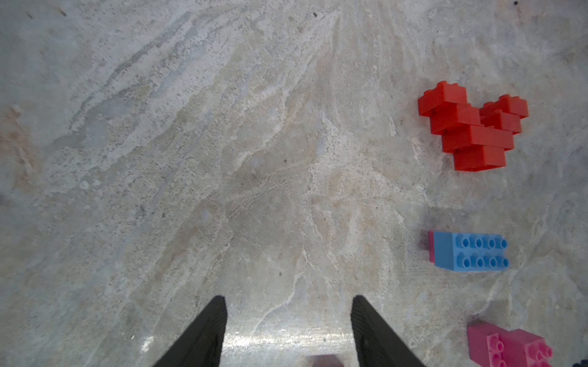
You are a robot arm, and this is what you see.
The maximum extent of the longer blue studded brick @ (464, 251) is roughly sixty-seven millimetres.
